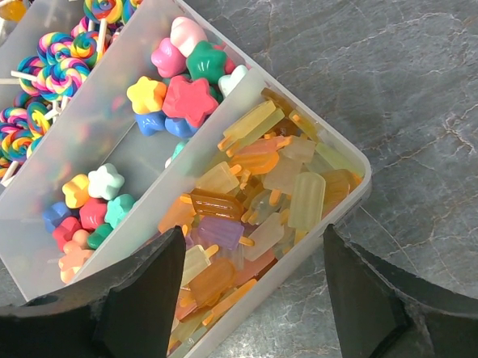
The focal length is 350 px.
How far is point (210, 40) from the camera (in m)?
0.191
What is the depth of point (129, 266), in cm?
9.9
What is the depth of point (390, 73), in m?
0.189
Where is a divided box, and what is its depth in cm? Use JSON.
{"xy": [78, 121], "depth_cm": 20.1}
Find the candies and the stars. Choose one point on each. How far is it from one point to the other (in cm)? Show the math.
Candies: at (92, 215), depth ≈ 22.4 cm
Stars: at (189, 97), depth ≈ 18.6 cm
Offset across the image ≈ 9.6 cm
Depth offset = 22.4 - 18.6 = 3.8 cm
Distance = √(offset across the image² + depth offset²) = √(9.6² + 3.8²) = 10.3 cm
